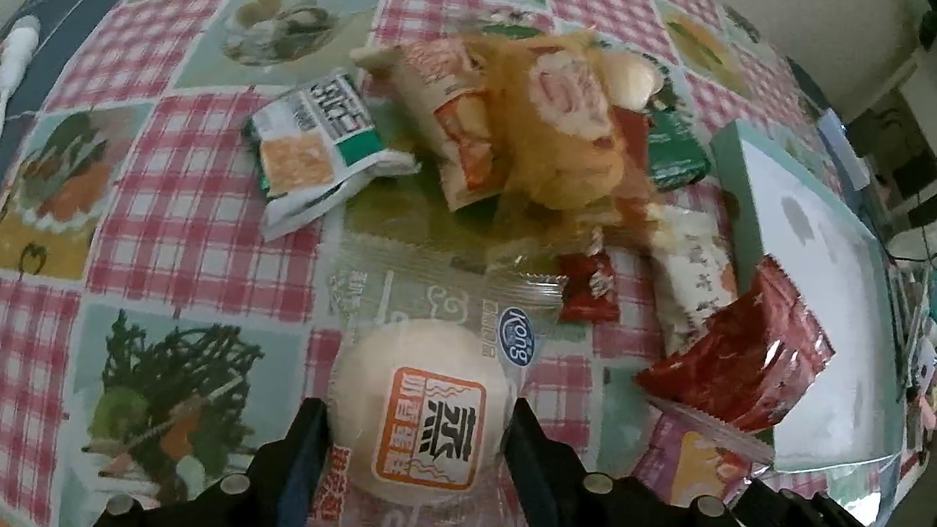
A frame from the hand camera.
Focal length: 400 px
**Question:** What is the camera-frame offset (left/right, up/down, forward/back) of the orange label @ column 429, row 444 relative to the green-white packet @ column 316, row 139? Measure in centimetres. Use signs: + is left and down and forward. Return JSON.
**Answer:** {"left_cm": -4.3, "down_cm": 10.1, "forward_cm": -5.6}

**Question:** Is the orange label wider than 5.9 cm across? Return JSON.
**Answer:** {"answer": false}

